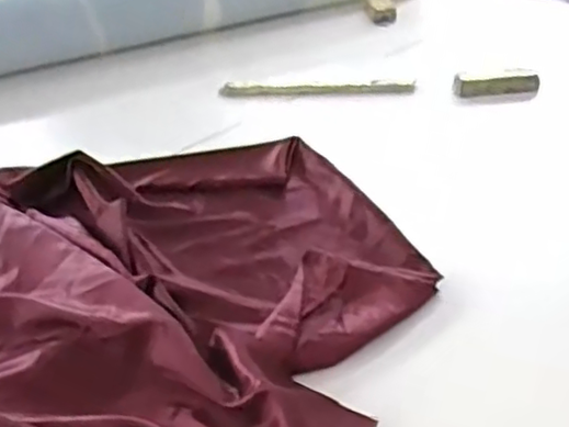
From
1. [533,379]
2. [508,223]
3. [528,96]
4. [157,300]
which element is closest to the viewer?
[533,379]

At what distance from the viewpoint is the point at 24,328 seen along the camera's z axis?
0.815 meters

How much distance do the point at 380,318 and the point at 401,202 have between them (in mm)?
263

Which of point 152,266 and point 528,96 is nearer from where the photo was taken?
point 152,266

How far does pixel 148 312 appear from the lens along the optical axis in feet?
2.569

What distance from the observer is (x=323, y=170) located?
3.696ft

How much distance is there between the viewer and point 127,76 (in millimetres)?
1740

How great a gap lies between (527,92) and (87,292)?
3.005 ft

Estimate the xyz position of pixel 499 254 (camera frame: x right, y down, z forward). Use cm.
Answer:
(27.8, 5.7, 94.8)

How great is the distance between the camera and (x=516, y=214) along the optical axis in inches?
41.45

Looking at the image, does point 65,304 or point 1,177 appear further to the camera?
point 1,177

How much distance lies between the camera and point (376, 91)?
140.0 cm

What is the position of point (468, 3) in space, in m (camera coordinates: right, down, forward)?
(0.426, -0.478, 1.795)

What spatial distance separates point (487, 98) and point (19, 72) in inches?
39.66

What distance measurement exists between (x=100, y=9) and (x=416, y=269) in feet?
3.593

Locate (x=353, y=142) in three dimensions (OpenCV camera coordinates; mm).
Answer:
(113, -114, 1239)

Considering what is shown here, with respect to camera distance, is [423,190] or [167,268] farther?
[423,190]

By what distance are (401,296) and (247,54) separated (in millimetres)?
1075

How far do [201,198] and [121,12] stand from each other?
2.554ft

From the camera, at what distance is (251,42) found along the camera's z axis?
71.19 inches

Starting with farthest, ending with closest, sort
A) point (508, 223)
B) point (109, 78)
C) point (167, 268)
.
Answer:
point (109, 78) → point (508, 223) → point (167, 268)

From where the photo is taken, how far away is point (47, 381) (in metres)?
0.789

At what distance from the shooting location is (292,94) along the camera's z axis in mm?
1406
